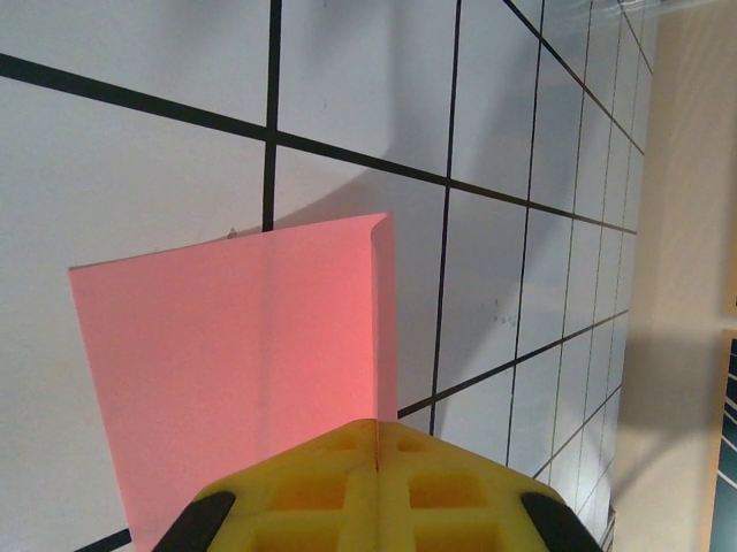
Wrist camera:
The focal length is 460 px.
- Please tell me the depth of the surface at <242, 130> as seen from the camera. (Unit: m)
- 0.120m
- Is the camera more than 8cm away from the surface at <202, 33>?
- yes
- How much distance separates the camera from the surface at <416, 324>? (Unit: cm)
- 19.5cm
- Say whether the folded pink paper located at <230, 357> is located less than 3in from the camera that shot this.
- no
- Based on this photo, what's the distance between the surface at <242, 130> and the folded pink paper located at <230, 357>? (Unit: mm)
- 61mm
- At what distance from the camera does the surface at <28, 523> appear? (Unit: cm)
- 9.1cm
